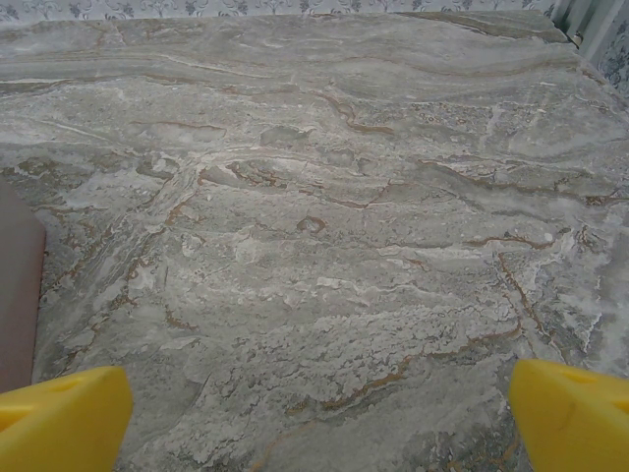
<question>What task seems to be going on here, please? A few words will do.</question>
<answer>Unclear; nothing is being grasped</answer>
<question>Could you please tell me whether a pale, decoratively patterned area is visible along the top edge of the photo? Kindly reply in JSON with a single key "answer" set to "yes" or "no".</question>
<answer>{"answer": "yes"}</answer>
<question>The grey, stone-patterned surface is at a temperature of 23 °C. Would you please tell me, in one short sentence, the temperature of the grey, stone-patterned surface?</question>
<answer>The surface is at 23 °C.</answer>
<question>i need the depth for the spot @ [18, 306]</question>
<answer>0.161 m</answer>
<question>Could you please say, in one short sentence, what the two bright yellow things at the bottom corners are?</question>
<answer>They are the fingers of the gripper.</answer>
